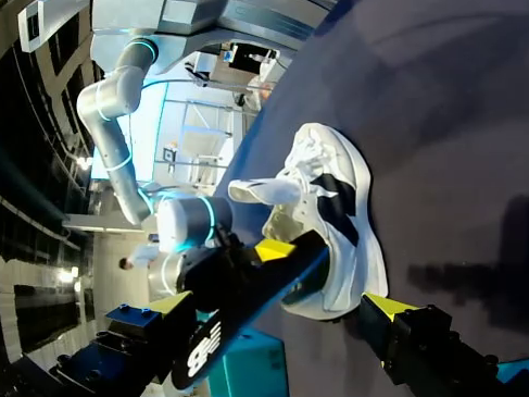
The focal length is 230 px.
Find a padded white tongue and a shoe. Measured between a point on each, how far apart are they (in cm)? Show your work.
Padded white tongue: at (272, 193), depth ≈ 24.3 cm
Shoe: at (319, 193), depth ≈ 27.1 cm
Gap in the image plane ≈ 5.6 cm
Depth gap = 27.1 − 24.3 = 2.8 cm
Distance = √(gap in the image plane² + depth gap²) = √(5.6² + 2.8²) = 6.3 cm
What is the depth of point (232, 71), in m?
2.544
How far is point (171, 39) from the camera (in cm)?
53.5
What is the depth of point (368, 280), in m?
0.246
